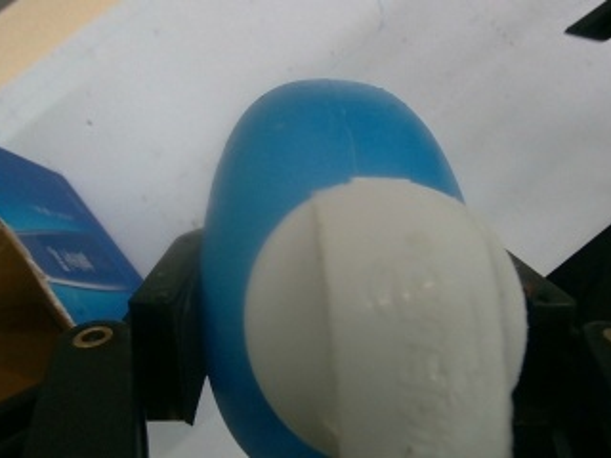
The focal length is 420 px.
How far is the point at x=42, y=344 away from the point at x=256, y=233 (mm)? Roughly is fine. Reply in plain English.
The point at x=42, y=344 and the point at x=256, y=233 sit about 384 millimeters from each other.
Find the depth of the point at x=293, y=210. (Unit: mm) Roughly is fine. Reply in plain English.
The estimated depth of the point at x=293, y=210 from the camera is 67 millimeters.
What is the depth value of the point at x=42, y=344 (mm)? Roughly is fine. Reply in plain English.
Along the camera's viewing axis, the point at x=42, y=344 is 364 millimeters out.
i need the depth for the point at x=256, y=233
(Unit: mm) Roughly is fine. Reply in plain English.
From where the picture was taken, the point at x=256, y=233 is about 73 millimeters away.
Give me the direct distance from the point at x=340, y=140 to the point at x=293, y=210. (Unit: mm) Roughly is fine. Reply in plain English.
The real-world distance between the point at x=340, y=140 and the point at x=293, y=210 is approximately 19 millimeters.
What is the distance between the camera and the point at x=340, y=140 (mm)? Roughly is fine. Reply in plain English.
The distance between the lens and the point at x=340, y=140 is 78 millimeters.
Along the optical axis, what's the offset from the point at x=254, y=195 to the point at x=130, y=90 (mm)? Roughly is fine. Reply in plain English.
The camera's distance to the point at x=130, y=90 is greater than its distance to the point at x=254, y=195 by 353 millimeters.
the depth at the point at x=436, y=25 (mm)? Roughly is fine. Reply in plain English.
Looking through the camera, the point at x=436, y=25 is about 439 millimeters away.
